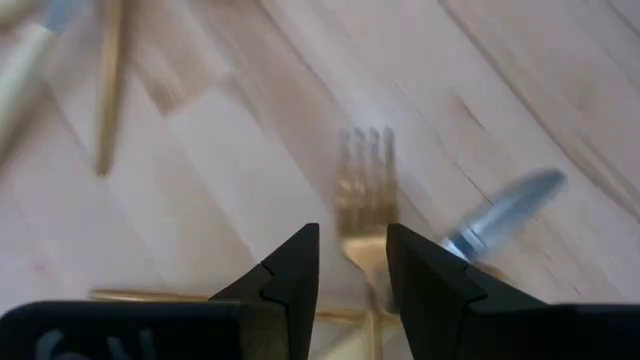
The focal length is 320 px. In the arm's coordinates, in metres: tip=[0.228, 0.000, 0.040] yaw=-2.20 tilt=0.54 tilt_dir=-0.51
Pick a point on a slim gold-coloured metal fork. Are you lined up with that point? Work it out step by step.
Slim gold-coloured metal fork: pixel (364, 195)
Spot straight below the gripper: (353, 236)
Gap right in the image ~ 0.006 m
Gap up in the image ~ 0.021 m
Image right, in the arm's axes = (cos(yaw), sin(yaw)) = (cos(-2.20), sin(-2.20)) = (-0.589, -0.808)
Image up, in the arm's axes = (-sin(yaw), cos(yaw)) = (0.808, -0.589)
Move = gap right * image right + gap up * image up = 0.006 * (-0.589, -0.808) + 0.021 * (0.808, -0.589) = (0.013, -0.017) m
Goal = tip + move = (0.228, 0.000) + (0.013, -0.017) = (0.241, -0.017) m
Distance to move = sqrt(0.013**2 + (-0.017)**2) = 0.021 m
Lined up (within 0.02 m)? 0.021 >= 0.02, so no
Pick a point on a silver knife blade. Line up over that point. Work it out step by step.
Silver knife blade: pixel (500, 212)
Spot straight below the gripper: (353, 236)
Gap right in the image ~ 0.072 m
Gap up in the image ~ 0.012 m
Image right, in the arm's axes = (cos(yaw), sin(yaw)) = (cos(-2.20), sin(-2.20)) = (-0.589, -0.808)
Image up, in the arm's axes = (-sin(yaw), cos(yaw)) = (0.808, -0.589)
Move = gap right * image right + gap up * image up = 0.072 * (-0.589, -0.808) + 0.012 * (0.808, -0.589) = (-0.033, -0.065) m
Goal = tip + move = (0.228, 0.000) + (-0.033, -0.065) = (0.195, -0.065) m
Distance to move = sqrt((-0.033)**2 + (-0.065)**2) = 0.073 m
Lined up before moving (within 0.02 m)? 0.073 >= 0.02, so no
